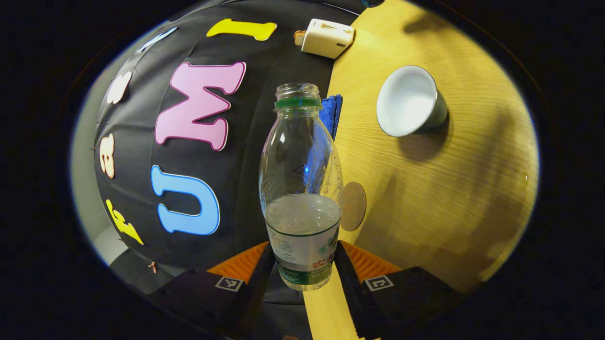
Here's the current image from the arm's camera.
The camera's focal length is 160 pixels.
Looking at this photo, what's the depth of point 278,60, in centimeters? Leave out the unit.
43.2
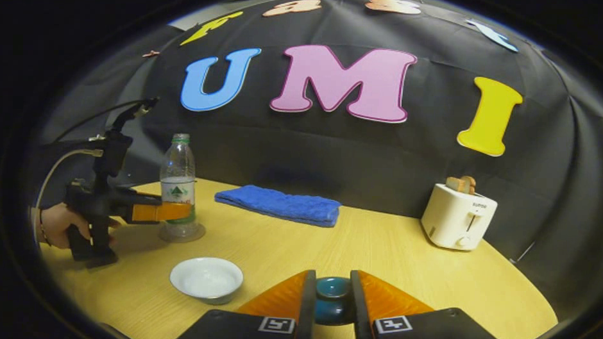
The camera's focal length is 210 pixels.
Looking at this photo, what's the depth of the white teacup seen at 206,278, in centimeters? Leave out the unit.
19.9
